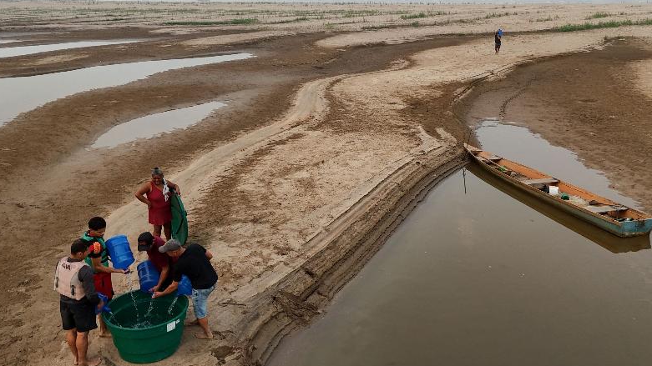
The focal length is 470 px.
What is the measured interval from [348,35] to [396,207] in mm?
37190

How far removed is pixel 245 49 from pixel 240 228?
33438 millimetres

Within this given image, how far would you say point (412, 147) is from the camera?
1574cm

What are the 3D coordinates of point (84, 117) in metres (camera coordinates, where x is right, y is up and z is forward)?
(-9.94, 2.69, 19.67)

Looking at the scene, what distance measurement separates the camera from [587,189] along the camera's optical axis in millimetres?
13527

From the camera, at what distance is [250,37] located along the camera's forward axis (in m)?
46.2

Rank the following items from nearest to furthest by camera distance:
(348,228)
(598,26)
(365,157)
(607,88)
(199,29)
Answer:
(348,228), (365,157), (607,88), (598,26), (199,29)

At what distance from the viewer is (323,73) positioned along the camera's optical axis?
29.6 m

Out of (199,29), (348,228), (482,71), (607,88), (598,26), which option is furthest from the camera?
(199,29)

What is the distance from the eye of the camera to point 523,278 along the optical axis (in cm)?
961

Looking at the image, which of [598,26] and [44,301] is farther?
[598,26]

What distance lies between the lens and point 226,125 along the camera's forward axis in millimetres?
18842

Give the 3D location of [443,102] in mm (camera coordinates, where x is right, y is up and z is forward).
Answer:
(5464, 3719, 21622)

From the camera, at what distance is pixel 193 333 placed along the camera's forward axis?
7405 millimetres

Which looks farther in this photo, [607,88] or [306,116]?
[607,88]

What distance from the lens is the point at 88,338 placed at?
7.31 metres

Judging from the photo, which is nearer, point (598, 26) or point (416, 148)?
point (416, 148)

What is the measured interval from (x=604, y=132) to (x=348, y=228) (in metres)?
12.8

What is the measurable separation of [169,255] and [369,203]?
630 centimetres

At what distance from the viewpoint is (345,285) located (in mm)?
9588

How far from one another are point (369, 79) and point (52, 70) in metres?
21.2

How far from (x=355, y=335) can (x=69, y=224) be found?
7173 millimetres

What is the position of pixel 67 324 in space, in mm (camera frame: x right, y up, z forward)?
(-3471, -1903, 6456)
